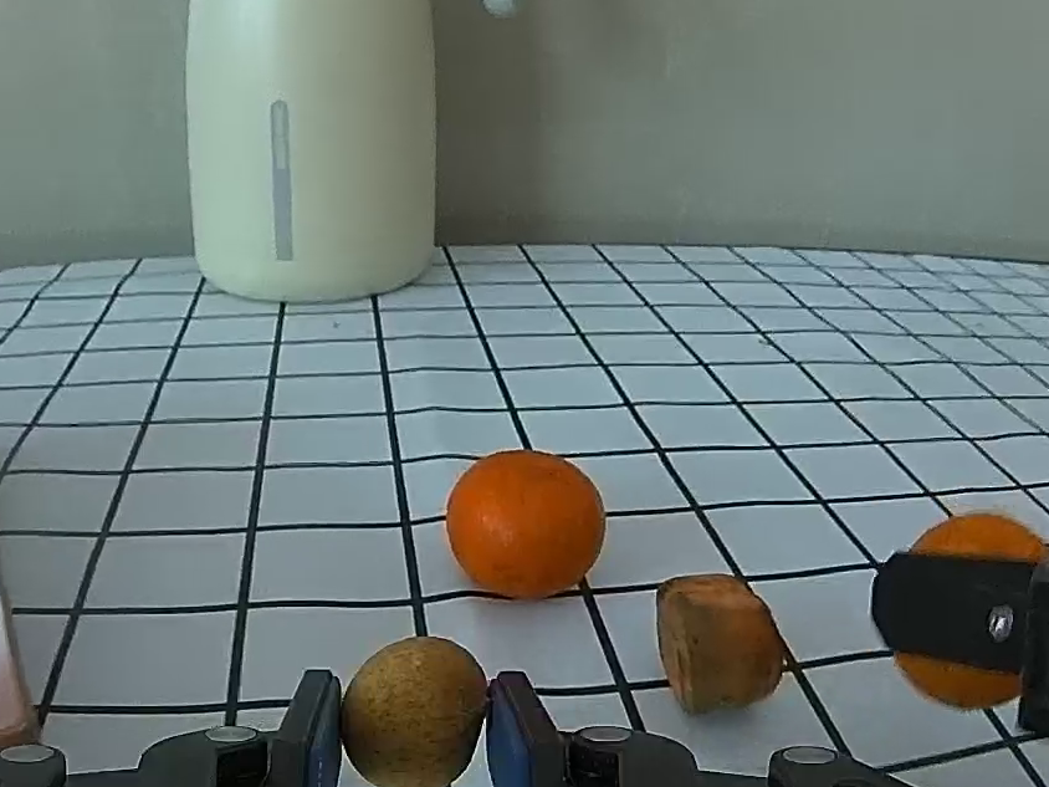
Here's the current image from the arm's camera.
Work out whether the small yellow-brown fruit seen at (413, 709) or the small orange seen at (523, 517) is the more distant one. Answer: The small orange sits farther back.
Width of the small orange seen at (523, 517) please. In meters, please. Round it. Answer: Probably around 0.04 m.
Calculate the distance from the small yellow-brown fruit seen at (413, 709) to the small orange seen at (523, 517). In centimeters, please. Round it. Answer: ~11 cm
